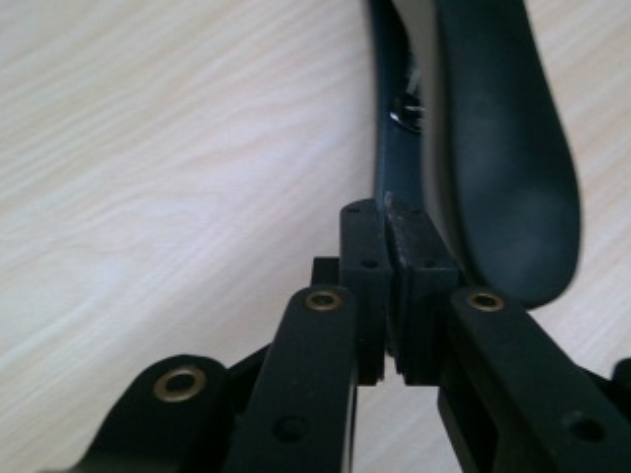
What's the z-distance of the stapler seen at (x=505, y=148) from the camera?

0.103 metres

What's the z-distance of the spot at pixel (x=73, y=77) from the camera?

0.217 metres

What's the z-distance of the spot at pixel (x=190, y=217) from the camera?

0.196 metres

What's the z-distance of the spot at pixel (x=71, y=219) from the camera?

0.196 metres

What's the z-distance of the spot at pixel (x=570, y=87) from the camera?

0.215 metres

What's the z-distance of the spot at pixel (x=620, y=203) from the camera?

0.197 metres

